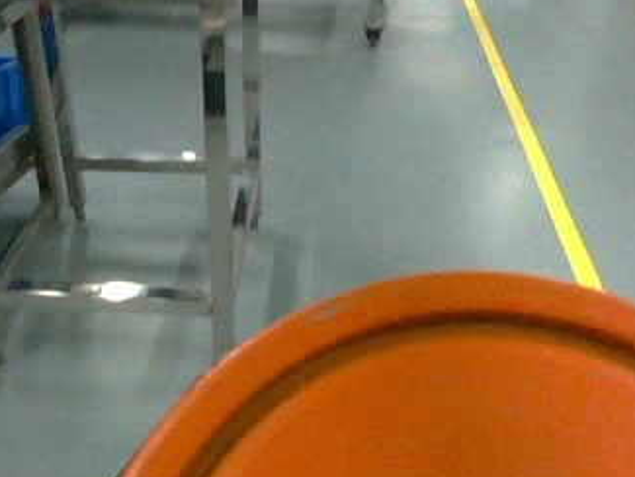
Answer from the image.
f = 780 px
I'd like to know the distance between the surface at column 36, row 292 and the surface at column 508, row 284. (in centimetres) 148.4 centimetres
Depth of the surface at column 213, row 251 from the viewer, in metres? 1.398 metres
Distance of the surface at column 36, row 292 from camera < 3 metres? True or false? True
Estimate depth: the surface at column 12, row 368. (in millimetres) 1577 millimetres
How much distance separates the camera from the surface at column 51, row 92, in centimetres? 185.5 centimetres
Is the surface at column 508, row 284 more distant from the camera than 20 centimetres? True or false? False
